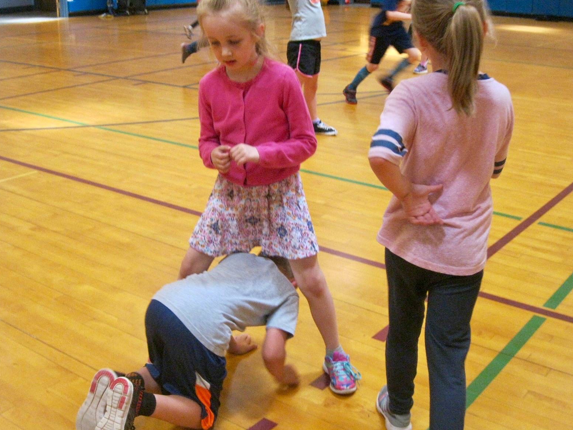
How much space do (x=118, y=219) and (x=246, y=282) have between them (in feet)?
5.10

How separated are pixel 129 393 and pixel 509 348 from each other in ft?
4.05

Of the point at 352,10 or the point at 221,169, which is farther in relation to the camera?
the point at 352,10

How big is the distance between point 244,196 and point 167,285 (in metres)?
0.32

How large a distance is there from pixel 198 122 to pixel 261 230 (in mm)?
3317

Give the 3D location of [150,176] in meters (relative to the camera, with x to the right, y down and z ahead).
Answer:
(-0.77, -0.21, 3.83)

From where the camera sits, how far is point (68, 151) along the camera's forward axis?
14.1 feet

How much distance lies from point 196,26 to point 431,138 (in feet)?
31.9

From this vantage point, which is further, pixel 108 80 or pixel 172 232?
pixel 108 80

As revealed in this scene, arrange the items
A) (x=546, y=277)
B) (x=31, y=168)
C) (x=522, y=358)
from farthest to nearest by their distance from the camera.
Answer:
1. (x=31, y=168)
2. (x=546, y=277)
3. (x=522, y=358)

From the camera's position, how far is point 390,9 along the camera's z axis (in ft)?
17.2

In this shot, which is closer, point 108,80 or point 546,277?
point 546,277

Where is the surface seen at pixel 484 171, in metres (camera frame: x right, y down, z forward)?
(0.42, -0.09, 1.44)

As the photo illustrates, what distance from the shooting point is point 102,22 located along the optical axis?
11.7m

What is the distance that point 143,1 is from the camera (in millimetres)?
13154

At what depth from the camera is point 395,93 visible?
1.39 metres

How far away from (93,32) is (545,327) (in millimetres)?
9285

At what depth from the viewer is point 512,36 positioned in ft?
34.7

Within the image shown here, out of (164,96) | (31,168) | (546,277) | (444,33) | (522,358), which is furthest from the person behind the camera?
(164,96)

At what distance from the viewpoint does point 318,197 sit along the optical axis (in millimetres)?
3540

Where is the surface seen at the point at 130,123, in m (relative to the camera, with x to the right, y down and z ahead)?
(-1.16, -0.68, 5.05)

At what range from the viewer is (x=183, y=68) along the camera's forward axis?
741 cm

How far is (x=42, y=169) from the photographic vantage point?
3.92 metres
